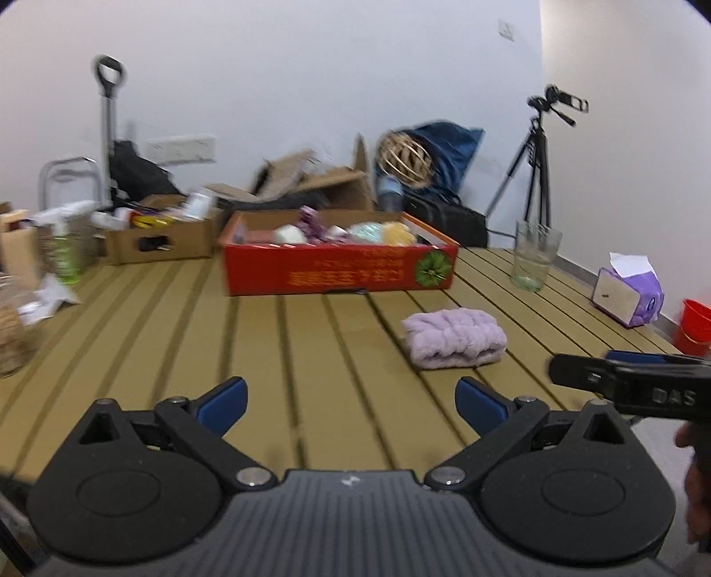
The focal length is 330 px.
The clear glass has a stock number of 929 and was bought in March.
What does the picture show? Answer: A black gripper faces a slatted table holding a folded cloth, an open box, a clear glass and assorted clutter, with a tripod behind.
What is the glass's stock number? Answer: It is 929.
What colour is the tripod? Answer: The tripod is black.
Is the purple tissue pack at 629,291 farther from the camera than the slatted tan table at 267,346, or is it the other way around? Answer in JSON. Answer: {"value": "purple tissue pack"}
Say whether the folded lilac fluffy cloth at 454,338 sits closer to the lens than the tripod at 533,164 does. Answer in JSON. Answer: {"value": true}
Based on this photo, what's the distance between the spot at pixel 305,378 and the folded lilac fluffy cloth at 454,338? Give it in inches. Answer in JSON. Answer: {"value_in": 5.5}
